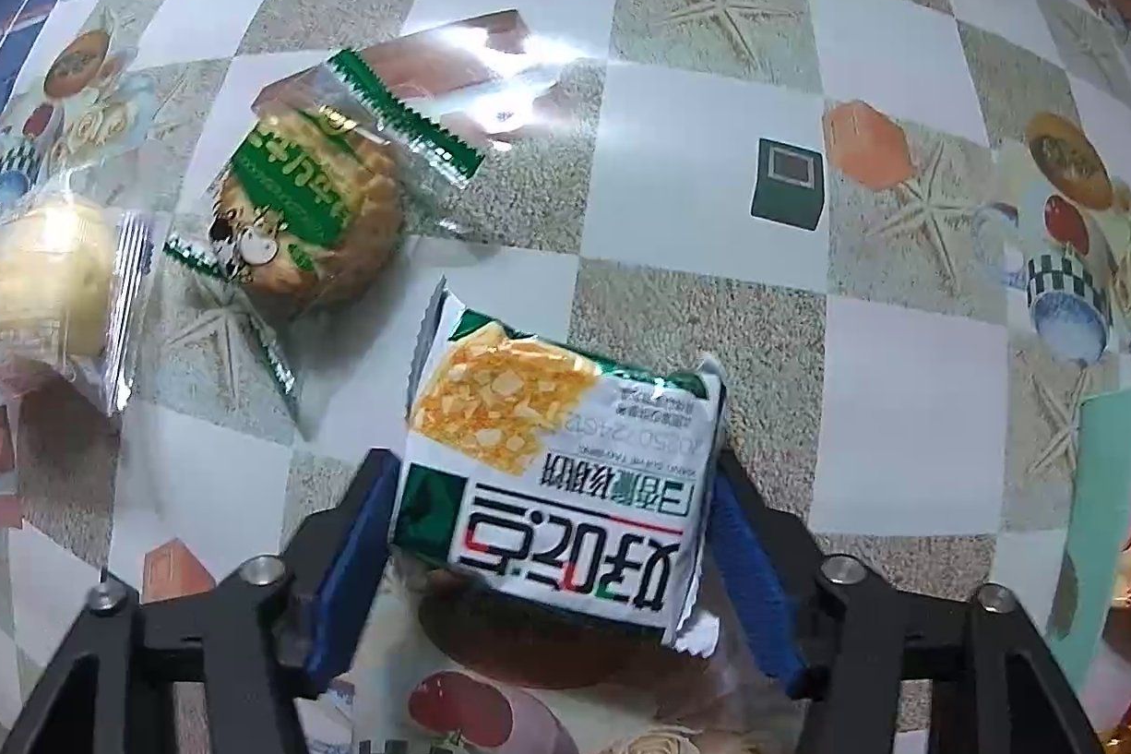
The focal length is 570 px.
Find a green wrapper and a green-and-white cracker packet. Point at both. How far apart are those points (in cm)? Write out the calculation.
Green wrapper: pixel (311, 224), depth ~ 12.4 cm
Green-and-white cracker packet: pixel (549, 466), depth ~ 10.1 cm
Offset in the image plane ~ 7.4 cm
Depth offset = 12.4 - 10.1 = 2.3 cm
Distance = sqrt(offset in the image plane**2 + depth offset**2) = sqrt(7.4**2 + 2.3**2) = 7.7 cm
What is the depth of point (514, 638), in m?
0.121
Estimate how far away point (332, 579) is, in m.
0.074
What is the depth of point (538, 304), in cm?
13.9
